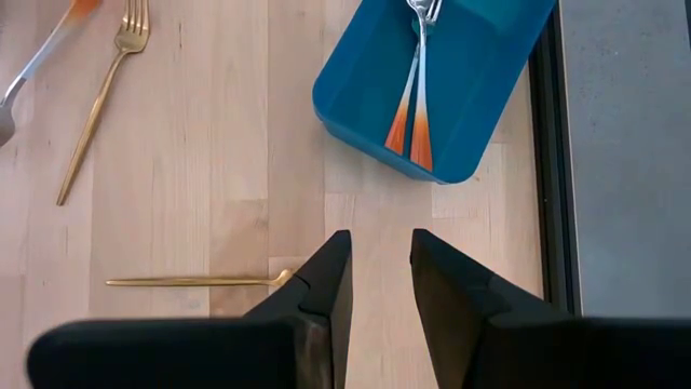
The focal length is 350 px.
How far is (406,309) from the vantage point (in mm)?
297

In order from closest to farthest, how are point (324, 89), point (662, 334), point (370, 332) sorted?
point (662, 334), point (324, 89), point (370, 332)

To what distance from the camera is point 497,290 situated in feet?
0.222

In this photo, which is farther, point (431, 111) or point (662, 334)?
point (431, 111)

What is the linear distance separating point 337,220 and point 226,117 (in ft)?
0.423

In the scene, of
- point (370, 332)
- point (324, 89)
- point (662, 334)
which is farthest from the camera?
point (370, 332)

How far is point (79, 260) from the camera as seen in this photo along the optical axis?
0.275 meters

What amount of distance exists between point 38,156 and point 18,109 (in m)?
0.041

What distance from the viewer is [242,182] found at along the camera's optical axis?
293 millimetres

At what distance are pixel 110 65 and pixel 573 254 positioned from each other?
426 mm

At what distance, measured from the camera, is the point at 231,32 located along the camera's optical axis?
0.303 m

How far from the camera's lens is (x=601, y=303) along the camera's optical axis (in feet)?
2.199

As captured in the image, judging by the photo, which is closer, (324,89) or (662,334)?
(662,334)

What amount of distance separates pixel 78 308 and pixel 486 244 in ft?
1.114

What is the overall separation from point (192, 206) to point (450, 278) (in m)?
0.260

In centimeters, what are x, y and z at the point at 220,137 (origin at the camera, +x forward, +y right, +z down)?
(29.5, -10.4, -4.6)

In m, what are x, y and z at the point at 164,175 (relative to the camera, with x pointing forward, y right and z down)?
(0.287, -0.148, -0.014)

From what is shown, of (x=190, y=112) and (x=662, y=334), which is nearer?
(x=662, y=334)

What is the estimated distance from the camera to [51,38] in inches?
11.34

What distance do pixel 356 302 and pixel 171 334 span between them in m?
0.272

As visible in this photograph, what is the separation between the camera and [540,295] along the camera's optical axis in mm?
308

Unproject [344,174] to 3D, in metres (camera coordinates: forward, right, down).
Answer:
(0.302, 0.001, -0.016)

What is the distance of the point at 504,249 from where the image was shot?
310 mm
